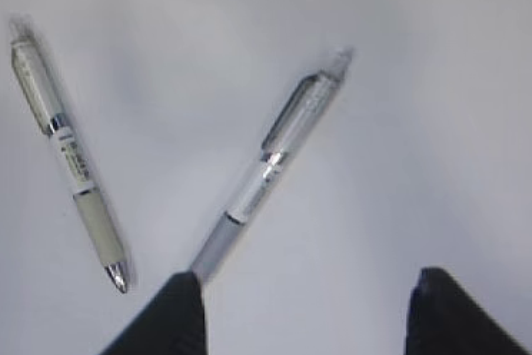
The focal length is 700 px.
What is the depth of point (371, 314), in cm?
34.1
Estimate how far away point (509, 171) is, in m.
0.324
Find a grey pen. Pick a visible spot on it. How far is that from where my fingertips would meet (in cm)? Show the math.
Where the fingertips would meet: at (302, 289), depth ≈ 12.1 cm
Grey pen: at (30, 69), depth ≈ 35.4 cm
Ahead = object depth - fingertip depth = 35.4 - 12.1 = 23.3 cm
Right of the fingertips ≈ -13.8 cm
Down from the fingertips ≈ -6.2 cm
Total distance = sqrt(ahead^2 + right^2 + down^2) = sqrt(23.3^2 + (-13.8)^2 + (-6.2)^2) = 27.8 cm
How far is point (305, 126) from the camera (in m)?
0.335
